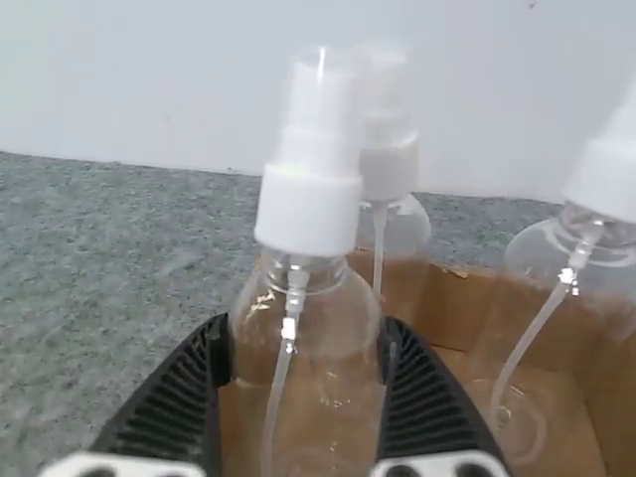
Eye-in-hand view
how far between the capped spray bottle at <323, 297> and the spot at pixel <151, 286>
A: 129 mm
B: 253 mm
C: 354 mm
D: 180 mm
D
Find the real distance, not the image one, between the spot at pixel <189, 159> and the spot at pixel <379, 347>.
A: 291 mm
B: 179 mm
A
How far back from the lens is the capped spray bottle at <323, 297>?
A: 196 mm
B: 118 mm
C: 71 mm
B
